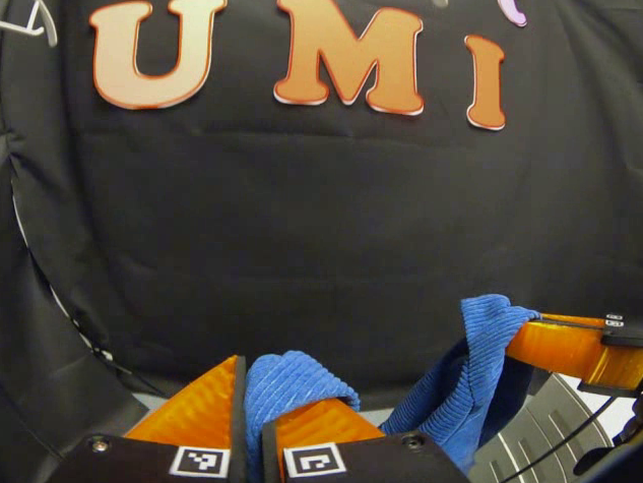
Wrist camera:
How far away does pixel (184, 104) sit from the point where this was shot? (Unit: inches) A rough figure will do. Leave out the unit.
24
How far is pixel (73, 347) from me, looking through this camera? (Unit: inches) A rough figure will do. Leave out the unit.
28
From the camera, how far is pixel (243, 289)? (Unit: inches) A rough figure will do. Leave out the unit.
32
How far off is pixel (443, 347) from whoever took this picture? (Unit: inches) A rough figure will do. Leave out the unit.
42
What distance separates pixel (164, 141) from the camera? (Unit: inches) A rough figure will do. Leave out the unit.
25
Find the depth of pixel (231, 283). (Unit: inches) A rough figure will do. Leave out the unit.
31
